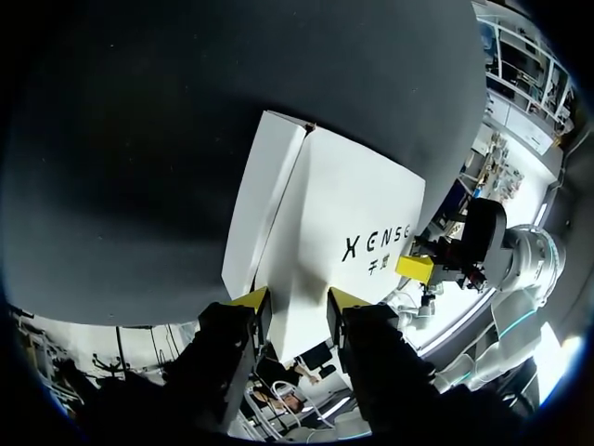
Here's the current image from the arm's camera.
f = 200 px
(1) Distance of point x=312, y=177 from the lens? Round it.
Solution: Depth: 3 inches.
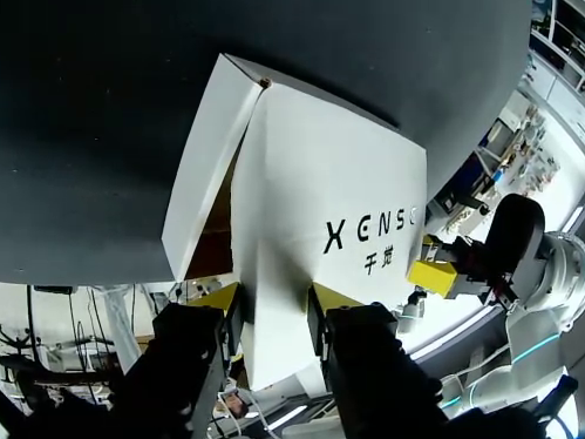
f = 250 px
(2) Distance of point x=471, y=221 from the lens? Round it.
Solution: Depth: 141 inches.
